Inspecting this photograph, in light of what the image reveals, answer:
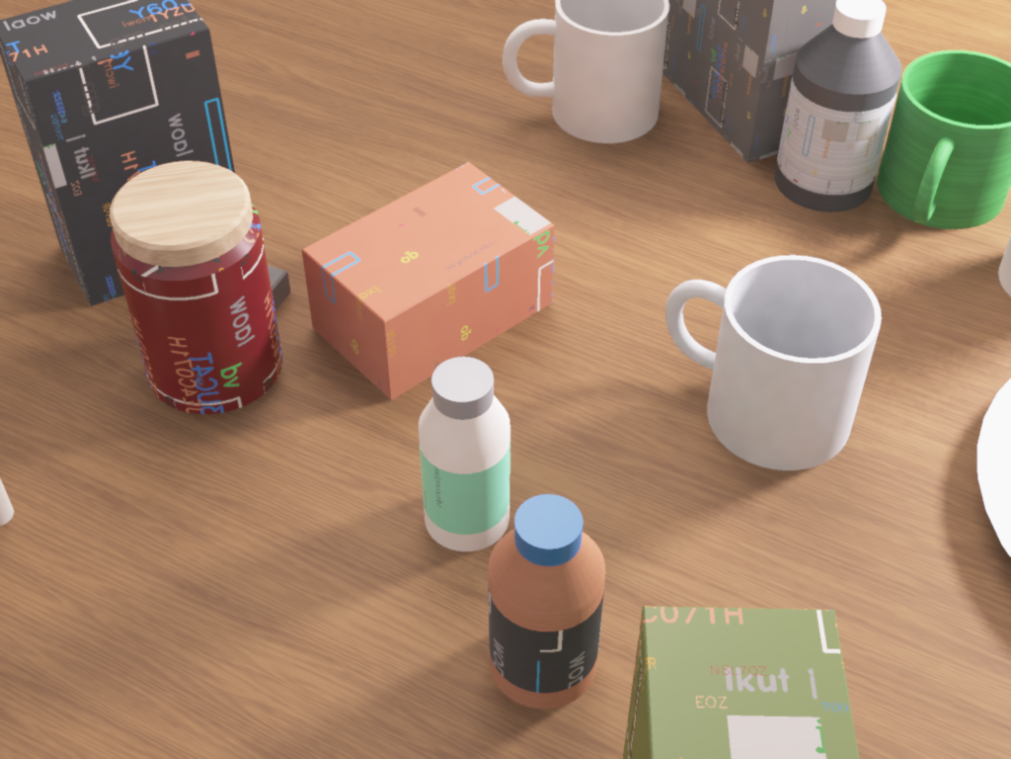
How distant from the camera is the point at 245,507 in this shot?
2.471 feet

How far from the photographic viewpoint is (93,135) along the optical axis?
2.565 ft

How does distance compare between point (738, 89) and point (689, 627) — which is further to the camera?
point (738, 89)

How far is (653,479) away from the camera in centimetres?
76.7

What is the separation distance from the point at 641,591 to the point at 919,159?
0.363m

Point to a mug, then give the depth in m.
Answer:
[947, 150], 0.855 m

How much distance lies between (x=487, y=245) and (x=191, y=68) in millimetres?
197

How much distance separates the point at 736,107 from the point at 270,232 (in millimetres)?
331

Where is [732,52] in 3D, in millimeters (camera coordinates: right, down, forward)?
(154, -222, 933)

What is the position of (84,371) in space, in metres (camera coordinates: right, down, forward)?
(-0.252, -0.005, 0.823)

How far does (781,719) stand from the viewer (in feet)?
1.714

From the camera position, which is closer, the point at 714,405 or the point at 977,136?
the point at 714,405

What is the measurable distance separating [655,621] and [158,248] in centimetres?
32.7

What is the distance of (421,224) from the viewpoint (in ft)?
2.676

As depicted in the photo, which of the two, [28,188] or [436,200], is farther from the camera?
[28,188]

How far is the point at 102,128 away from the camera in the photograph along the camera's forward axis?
0.782 metres

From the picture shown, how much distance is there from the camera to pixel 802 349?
81.0 cm

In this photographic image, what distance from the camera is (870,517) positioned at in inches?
29.49
